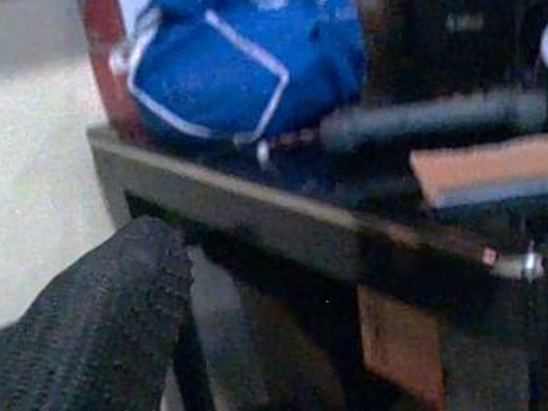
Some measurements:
[request] Straight-line distance, the spot at [71, 202] to the spot at [422, 288]? Give it in mm. A rough figure will do.
[reply] 654
[request] The spot at [544, 339] vs the spot at [221, 3]: is the first one farther from the camera?
[reply] no
[request] Tell me the distance from the camera to the spot at [422, 288]. Give it in mm. A rough figure will do.
[reply] 445
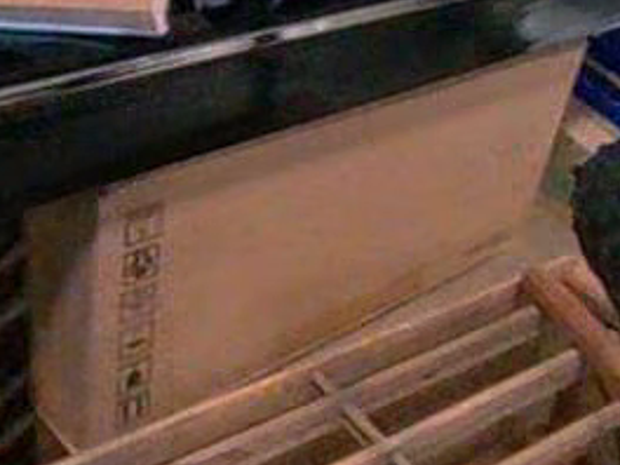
[request] Straight-line distance, the spot at [182, 287] to the spot at [245, 149]? Give it in mm. A rough figure will do.
[reply] 100
[request] Tell me the distance from the camera to the spot at [130, 217]. Give it in mm. A rough figure will do.
[reply] 507
